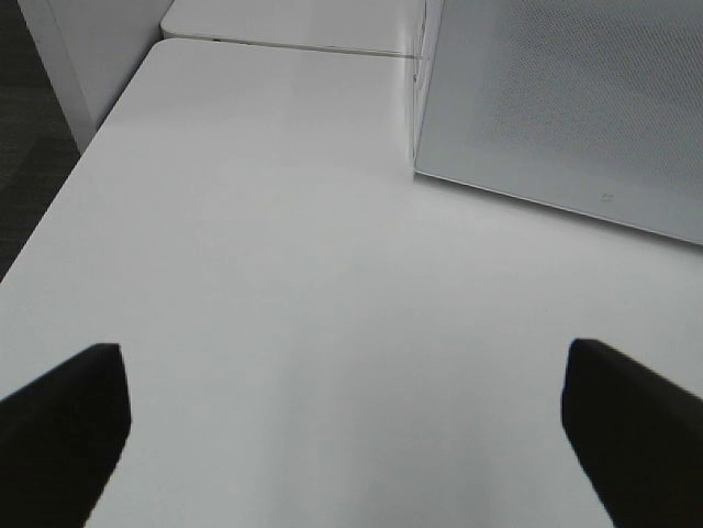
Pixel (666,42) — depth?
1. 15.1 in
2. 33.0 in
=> 1
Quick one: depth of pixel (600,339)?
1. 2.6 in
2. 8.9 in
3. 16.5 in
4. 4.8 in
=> 3
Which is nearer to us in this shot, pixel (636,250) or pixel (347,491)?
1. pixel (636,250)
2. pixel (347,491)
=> 2
